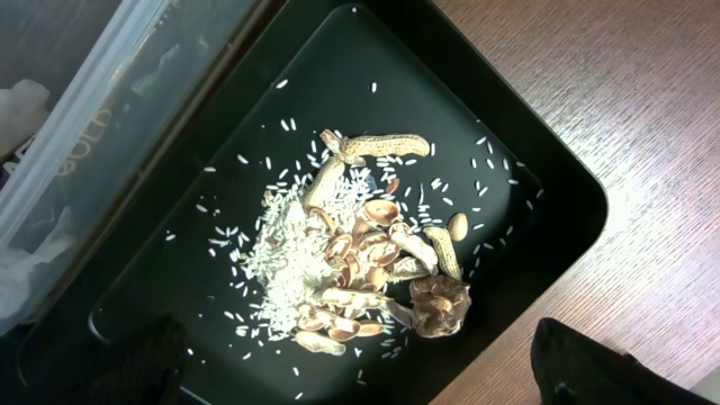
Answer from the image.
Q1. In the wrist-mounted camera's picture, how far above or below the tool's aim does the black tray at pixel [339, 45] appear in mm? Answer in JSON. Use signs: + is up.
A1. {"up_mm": 66}

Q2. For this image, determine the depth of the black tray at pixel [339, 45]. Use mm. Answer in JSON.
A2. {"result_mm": 196}

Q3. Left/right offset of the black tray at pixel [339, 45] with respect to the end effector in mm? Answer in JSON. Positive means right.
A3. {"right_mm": -10}

